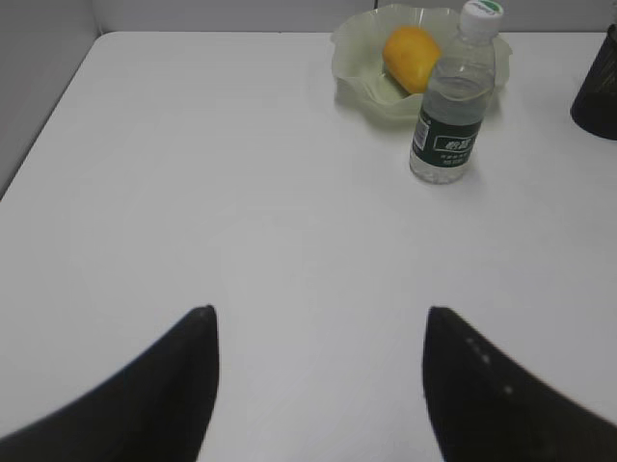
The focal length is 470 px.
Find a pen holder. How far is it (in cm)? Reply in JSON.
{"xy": [594, 108], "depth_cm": 52.3}
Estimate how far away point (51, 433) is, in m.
0.07
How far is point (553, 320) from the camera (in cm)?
37.8
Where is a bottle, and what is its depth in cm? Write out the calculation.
Location: (461, 82)
Opposite edges: (429, 81), (489, 101)
Size in pixels = √((489 - 429)² + (101 - 81)²) = 63 px
Actual size ≈ 5.3 cm
Depth = focal length · actual size / size in pixels = 470 · 5.3 / 63 = 39.5 cm
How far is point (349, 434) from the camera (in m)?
0.32
